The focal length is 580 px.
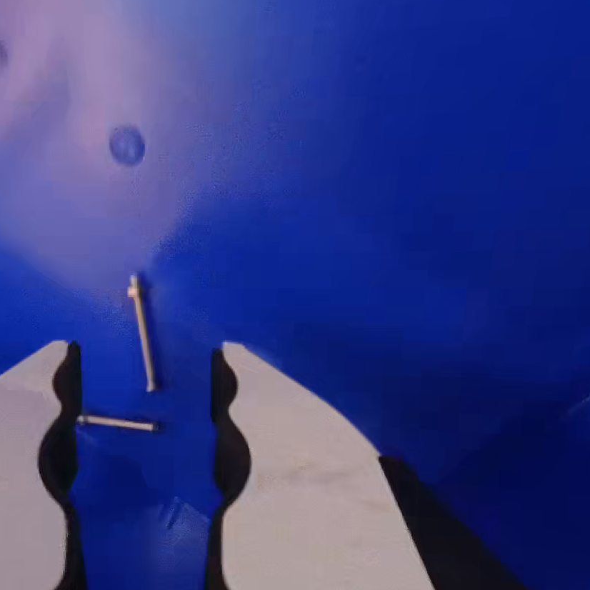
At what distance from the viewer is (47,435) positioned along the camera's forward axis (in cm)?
8.6

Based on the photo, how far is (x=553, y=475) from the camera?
0.498 feet

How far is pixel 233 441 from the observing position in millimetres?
95

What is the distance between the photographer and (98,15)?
146mm

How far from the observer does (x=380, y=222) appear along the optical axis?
155 millimetres

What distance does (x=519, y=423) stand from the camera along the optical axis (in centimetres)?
16.6

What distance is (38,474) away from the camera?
7.7 centimetres

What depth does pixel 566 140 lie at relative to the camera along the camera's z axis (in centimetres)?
14.6

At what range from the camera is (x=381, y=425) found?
0.560 feet
